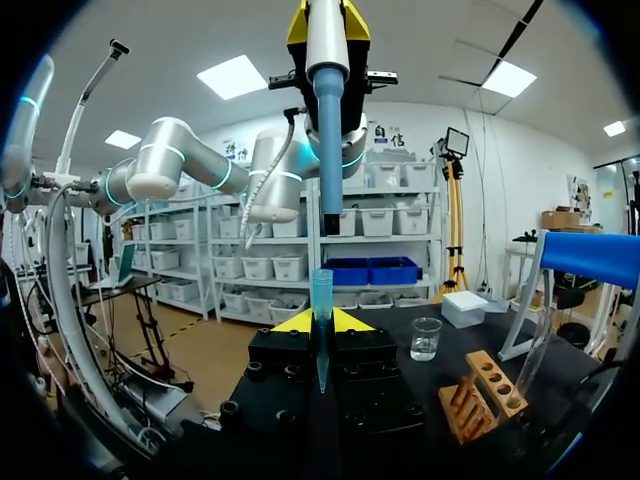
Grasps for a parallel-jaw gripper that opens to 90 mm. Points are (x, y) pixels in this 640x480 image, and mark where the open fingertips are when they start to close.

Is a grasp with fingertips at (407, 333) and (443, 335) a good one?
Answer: Yes

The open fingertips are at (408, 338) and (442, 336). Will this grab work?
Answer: Yes

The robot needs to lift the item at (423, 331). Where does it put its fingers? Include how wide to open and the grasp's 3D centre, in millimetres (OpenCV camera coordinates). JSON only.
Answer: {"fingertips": [[405, 334], [444, 337]], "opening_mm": 88, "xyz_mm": [213, 216, 371]}

